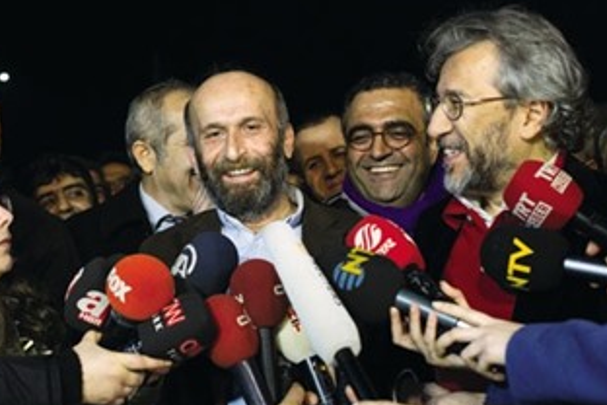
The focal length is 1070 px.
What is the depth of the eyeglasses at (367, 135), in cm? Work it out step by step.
Endpoints: (345, 139), (416, 135)
Physical span ≈ 25.1 cm
Span in the image = √((416 - 345)² + (139 - 135)²) = 71 px
Distance = focal length × physical span / span in the image = 1070 × 25.1 / 71 = 378.3 cm
